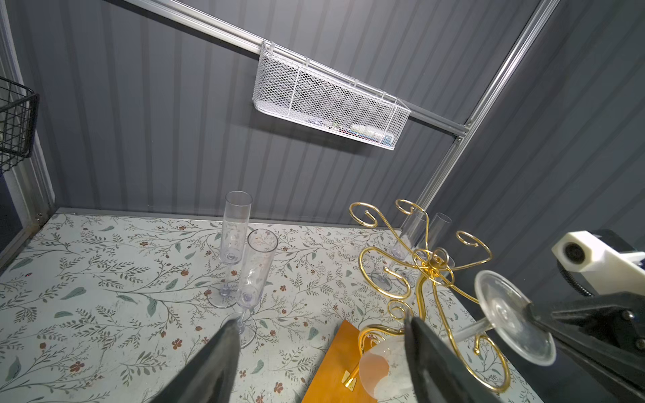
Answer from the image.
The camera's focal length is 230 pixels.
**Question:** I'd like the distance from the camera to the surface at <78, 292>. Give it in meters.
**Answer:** 0.418

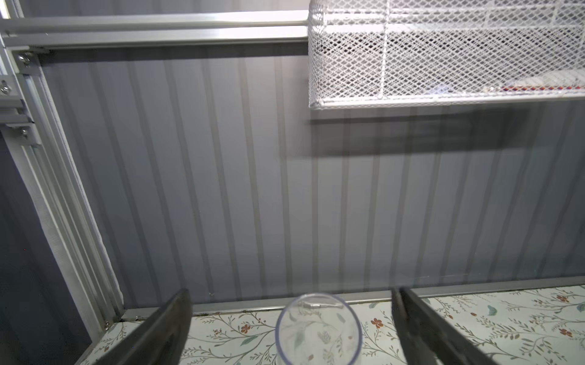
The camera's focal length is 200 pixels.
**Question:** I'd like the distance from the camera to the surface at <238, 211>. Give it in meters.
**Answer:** 0.392

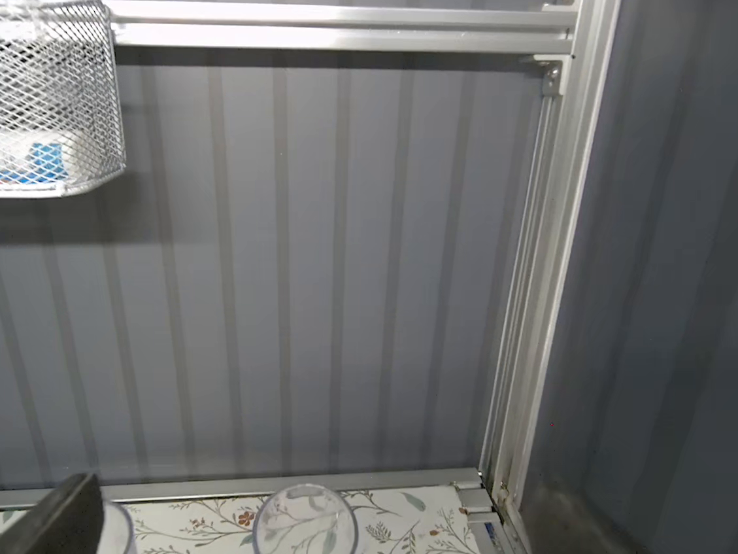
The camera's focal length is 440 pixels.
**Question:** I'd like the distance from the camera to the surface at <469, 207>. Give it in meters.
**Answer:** 0.446

